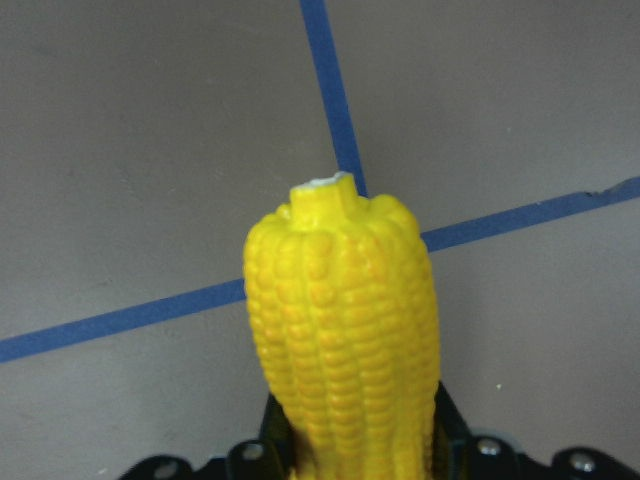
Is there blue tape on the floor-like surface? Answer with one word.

Yes

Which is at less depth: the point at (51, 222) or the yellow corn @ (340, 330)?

the yellow corn @ (340, 330)

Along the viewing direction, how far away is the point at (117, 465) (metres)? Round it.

approximately 0.22 m

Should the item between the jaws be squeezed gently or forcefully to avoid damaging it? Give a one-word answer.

Gently

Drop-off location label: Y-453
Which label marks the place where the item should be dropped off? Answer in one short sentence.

The item should go to the location labeled Y-453.

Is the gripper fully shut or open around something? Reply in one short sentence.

The gripper is partly open, with its jaws around an object.

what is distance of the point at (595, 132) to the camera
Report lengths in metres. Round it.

approximately 0.21 m

